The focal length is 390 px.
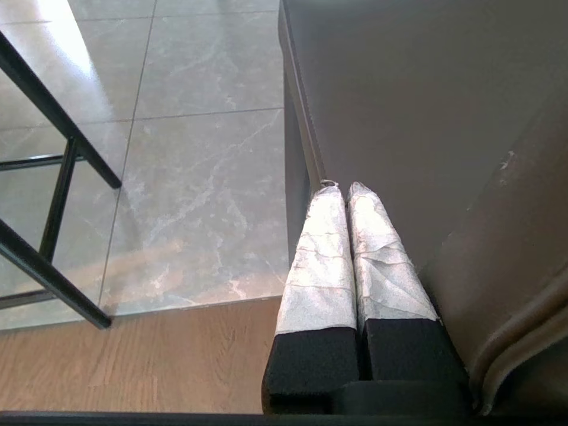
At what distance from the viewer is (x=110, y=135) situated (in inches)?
44.08

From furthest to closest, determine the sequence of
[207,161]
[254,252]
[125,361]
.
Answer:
1. [207,161]
2. [254,252]
3. [125,361]

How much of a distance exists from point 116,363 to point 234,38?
114.5cm

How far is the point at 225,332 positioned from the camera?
0.769 metres

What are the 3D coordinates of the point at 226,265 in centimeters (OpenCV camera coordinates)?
(-12.4, 11.7, 85.6)

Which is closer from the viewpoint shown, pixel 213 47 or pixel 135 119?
pixel 135 119

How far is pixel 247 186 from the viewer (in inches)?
38.93

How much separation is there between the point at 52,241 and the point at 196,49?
3.036ft

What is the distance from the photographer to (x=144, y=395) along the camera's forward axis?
0.706 m

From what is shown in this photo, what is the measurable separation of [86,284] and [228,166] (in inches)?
17.07

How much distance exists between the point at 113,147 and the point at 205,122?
0.259 m

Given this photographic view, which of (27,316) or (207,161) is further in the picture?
(207,161)

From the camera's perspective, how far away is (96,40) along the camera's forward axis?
1.424 metres

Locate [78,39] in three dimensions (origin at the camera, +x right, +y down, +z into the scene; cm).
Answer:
(-73.5, -62.5, 143.1)

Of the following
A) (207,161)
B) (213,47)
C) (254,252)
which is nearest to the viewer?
(254,252)

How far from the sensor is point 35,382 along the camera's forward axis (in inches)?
28.58

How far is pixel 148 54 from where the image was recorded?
4.464ft

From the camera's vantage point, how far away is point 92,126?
3.759 ft

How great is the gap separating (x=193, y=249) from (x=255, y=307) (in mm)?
203

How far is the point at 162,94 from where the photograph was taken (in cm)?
122.9

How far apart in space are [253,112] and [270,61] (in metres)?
0.271

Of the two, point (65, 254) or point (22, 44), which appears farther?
point (22, 44)

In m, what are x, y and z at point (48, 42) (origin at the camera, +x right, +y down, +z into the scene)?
(-0.834, -0.604, 1.418)
